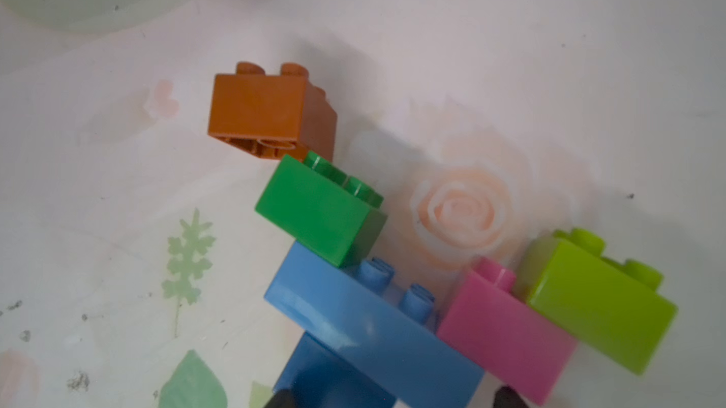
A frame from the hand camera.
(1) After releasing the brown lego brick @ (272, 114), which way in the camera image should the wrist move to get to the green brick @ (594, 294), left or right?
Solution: right
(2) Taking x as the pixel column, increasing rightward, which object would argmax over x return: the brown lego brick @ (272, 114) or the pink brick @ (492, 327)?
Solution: the pink brick
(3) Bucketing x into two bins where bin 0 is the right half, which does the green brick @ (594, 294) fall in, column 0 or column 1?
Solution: column 0
